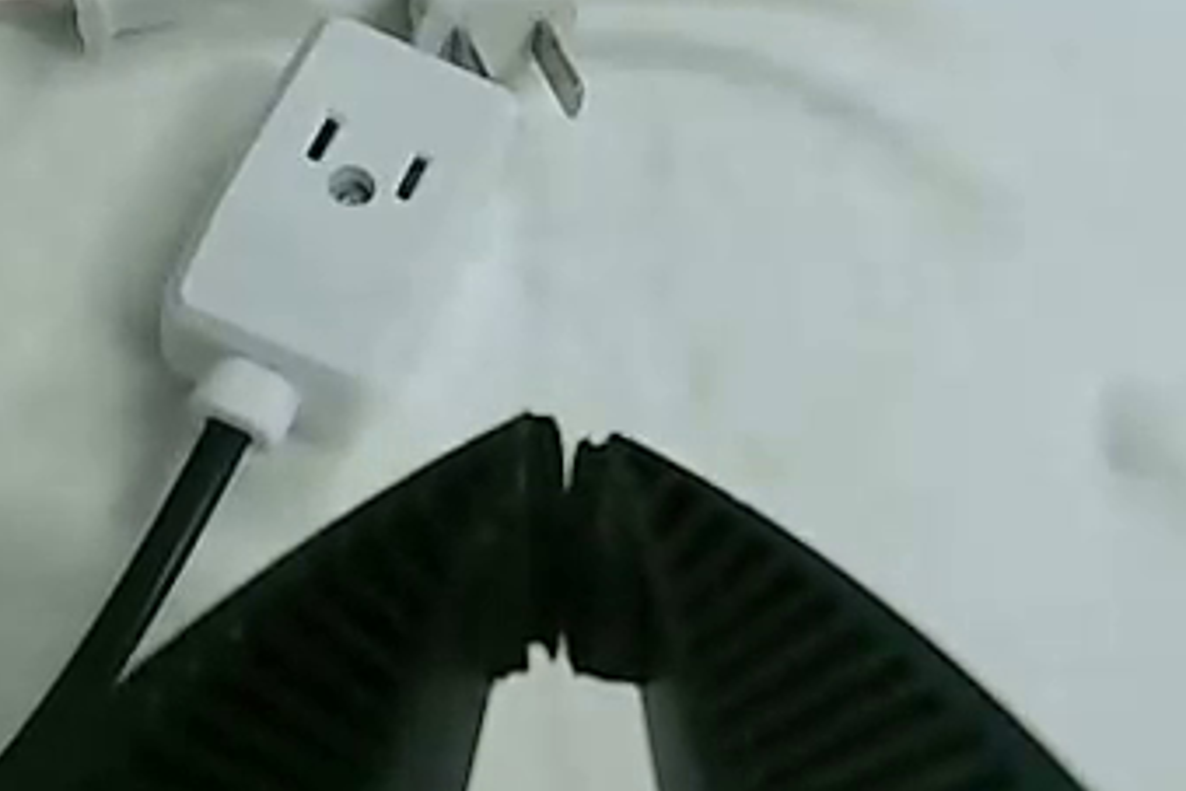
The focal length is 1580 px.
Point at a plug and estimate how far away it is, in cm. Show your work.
Position in the image: (327, 260)
Edges: (233, 182), (441, 298)
Size in the image = √((441 − 233)² + (298 − 182)²) = 238 px
Real size ≈ 2.8 cm
Distance = focal length × real size ÷ size in the image = 1580 × 2.8 ÷ 238 = 18.6 cm
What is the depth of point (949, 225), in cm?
23.7
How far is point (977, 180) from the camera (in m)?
0.243
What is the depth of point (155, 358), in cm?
19.3
